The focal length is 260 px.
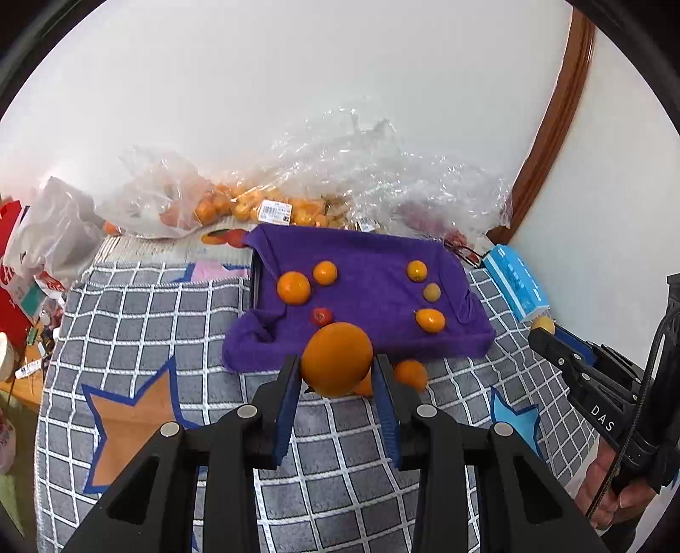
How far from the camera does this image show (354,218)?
0.43 meters

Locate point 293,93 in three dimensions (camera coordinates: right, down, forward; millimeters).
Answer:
(-74, -346, 348)

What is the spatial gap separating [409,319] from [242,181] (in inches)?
13.65

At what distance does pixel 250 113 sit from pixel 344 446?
1.658 feet

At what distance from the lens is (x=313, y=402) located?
25.2 centimetres

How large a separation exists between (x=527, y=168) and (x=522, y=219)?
0.15 metres

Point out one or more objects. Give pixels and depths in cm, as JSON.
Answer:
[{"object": "checked blanket", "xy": [170, 322], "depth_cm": 26.4}, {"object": "purple towel", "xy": [361, 298], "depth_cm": 35.9}]

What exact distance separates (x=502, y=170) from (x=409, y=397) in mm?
719

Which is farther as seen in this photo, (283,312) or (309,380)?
(283,312)

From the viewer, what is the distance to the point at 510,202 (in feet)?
1.60

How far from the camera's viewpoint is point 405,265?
1.404ft

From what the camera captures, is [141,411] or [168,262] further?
[168,262]

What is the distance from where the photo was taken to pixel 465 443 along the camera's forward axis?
0.07 m

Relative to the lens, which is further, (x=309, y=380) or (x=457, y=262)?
(x=457, y=262)

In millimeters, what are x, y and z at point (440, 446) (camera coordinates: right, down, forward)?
(29, 42, 60)

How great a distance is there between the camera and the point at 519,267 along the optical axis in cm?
42.3

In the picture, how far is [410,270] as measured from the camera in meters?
0.40

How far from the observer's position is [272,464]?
6.5cm
